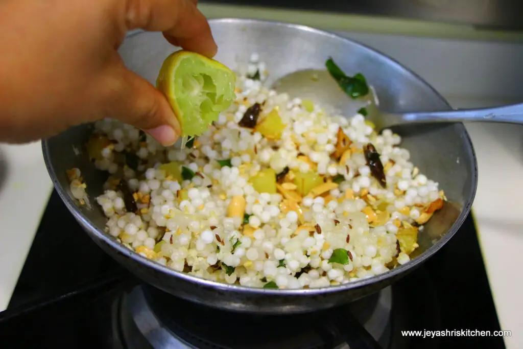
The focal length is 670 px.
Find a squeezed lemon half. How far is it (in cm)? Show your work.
Pixel: (196, 90)
Edge pixels: (180, 50), (209, 124)
Span in pixels = √((209 - 180)² + (124 - 50)²) = 79 px
True span ≈ 4.1 cm
Distance = focal length × true span / span in pixels = 670 × 4.1 / 79 = 34.8 cm
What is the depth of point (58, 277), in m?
0.37
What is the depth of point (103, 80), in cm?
27.2
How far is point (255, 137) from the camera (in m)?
0.42
